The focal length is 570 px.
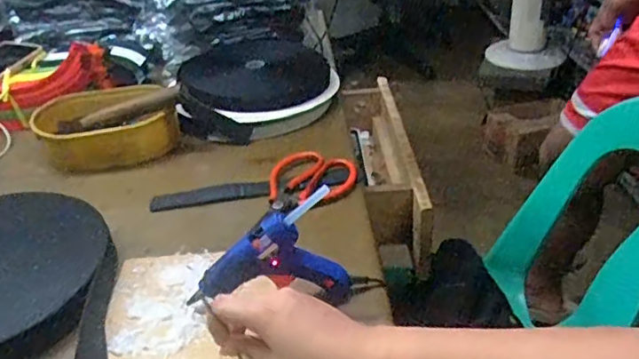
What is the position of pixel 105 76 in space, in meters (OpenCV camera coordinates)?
(-0.308, -0.147, 0.816)

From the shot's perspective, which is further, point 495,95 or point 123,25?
point 495,95

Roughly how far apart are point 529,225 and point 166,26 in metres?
0.70

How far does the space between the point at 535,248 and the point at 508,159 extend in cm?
81.1

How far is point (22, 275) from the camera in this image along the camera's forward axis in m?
0.52

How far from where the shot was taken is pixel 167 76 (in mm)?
958

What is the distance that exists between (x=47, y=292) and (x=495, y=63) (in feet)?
6.10

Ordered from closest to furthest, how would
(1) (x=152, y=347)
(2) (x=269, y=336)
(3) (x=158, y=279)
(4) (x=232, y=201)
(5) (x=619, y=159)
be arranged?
(2) (x=269, y=336) < (1) (x=152, y=347) < (3) (x=158, y=279) < (4) (x=232, y=201) < (5) (x=619, y=159)

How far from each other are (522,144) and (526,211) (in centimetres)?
83.1

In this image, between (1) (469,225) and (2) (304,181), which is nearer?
(2) (304,181)

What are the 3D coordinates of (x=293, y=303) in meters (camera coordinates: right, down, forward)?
(-0.019, 0.091, 0.418)

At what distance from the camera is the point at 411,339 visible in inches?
16.01

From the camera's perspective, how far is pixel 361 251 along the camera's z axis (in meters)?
0.62

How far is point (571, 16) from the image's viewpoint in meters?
1.89

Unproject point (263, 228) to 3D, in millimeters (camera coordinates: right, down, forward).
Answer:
(-48, 42, 482)

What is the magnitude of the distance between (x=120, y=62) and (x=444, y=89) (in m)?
1.85

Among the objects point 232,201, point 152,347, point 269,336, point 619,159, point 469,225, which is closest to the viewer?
point 269,336

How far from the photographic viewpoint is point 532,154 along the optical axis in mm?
1738

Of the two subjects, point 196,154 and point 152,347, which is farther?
point 196,154

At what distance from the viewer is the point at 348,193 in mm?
650

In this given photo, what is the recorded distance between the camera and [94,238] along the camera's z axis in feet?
1.85

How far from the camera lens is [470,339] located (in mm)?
400

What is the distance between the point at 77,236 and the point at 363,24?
2.24 m
